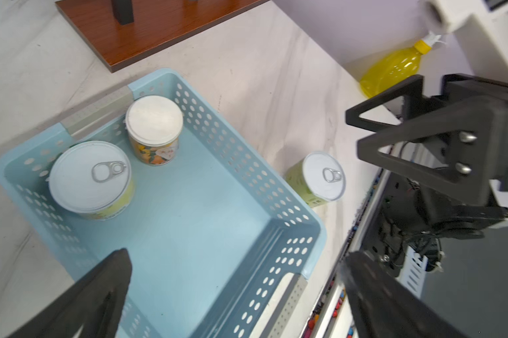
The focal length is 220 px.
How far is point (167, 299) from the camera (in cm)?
26.5
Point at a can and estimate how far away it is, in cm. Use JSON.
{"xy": [92, 186], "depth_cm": 23.7}
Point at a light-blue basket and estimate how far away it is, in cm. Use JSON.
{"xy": [215, 229], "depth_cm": 31.5}
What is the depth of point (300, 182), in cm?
33.6
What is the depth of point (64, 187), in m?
0.23
